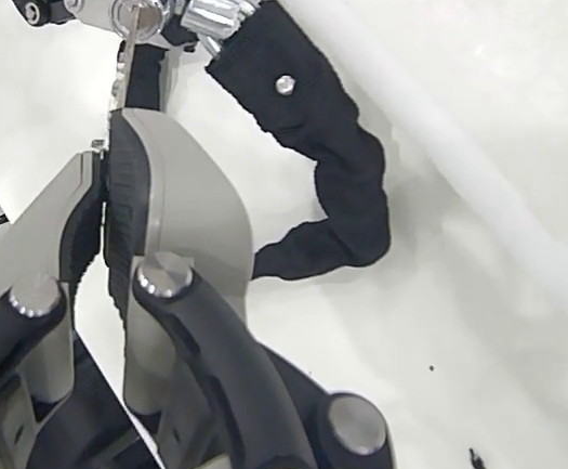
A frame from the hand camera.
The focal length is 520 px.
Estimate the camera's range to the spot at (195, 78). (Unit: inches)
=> 11.6in
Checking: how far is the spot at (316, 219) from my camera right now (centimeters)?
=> 28.6cm
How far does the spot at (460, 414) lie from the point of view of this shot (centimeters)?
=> 28.4cm
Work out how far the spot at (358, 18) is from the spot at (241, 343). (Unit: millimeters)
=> 176mm
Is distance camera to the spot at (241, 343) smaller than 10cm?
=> yes
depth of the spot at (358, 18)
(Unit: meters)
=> 0.219m
